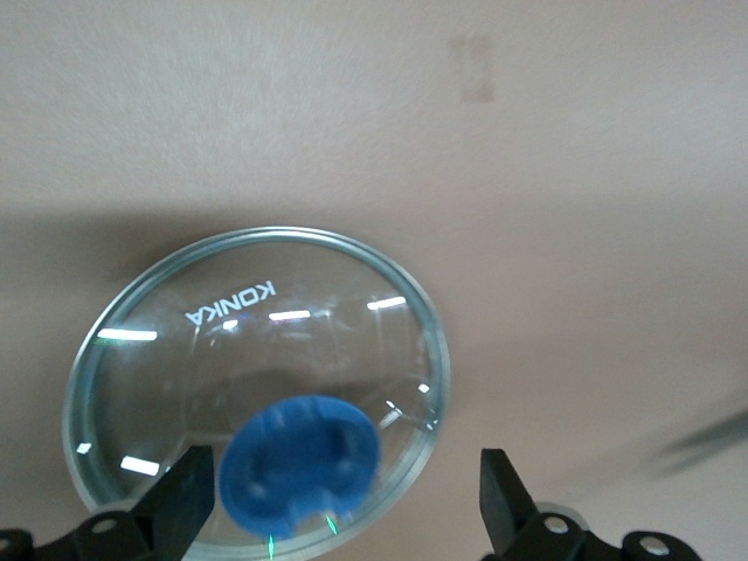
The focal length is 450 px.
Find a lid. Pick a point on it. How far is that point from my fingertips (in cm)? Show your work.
Where the fingertips would meet: at (349, 456), depth ≈ 16.4 cm
Lid: at (282, 347), depth ≈ 20.8 cm
Forward = object depth - fingertip depth = 20.8 - 16.4 = 4.4 cm
Right of the fingertips ≈ -3.3 cm
Down from the fingertips ≈ -3.4 cm
Distance = sqrt(forward^2 + right^2 + down^2) = sqrt(4.4^2 + (-3.3)^2 + (-3.4)^2) = 6.5 cm
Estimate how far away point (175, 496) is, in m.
0.122
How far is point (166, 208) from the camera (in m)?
0.179
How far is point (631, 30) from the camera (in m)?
0.231
